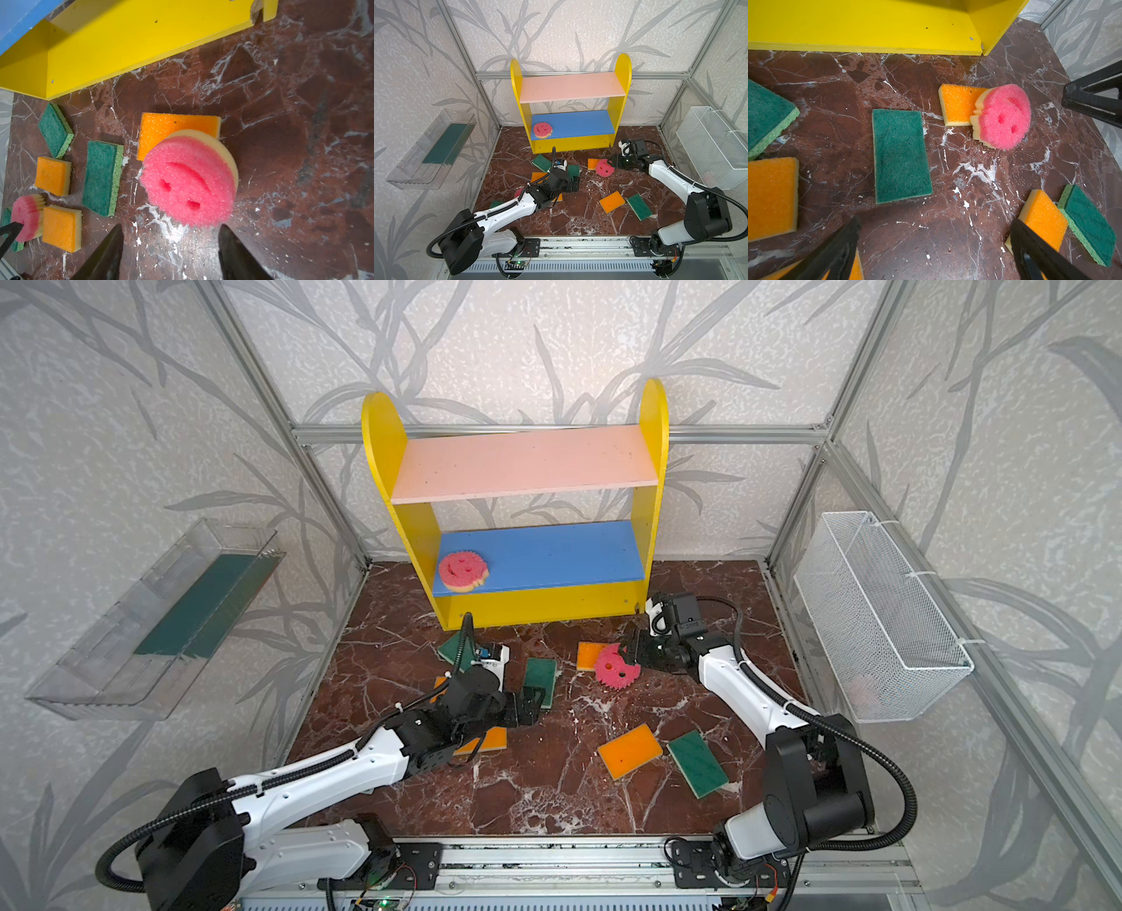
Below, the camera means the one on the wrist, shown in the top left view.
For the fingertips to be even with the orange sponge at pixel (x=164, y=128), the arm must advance 14.4 cm.
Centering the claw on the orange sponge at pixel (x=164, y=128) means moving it 0.4 cm left and 0.2 cm up.
